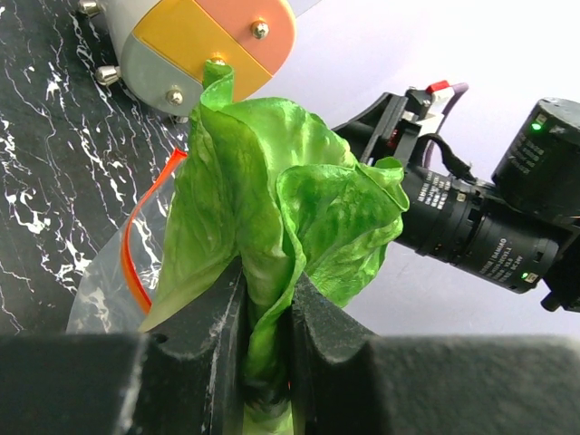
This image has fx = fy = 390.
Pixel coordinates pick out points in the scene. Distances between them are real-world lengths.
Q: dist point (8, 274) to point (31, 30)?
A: about 31.1cm
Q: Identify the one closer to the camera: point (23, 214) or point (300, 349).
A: point (300, 349)
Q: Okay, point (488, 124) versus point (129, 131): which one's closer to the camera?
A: point (129, 131)
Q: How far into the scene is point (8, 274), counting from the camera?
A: about 29.0cm
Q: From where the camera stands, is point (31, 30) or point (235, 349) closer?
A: point (235, 349)
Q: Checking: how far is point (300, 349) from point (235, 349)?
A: about 2.4cm
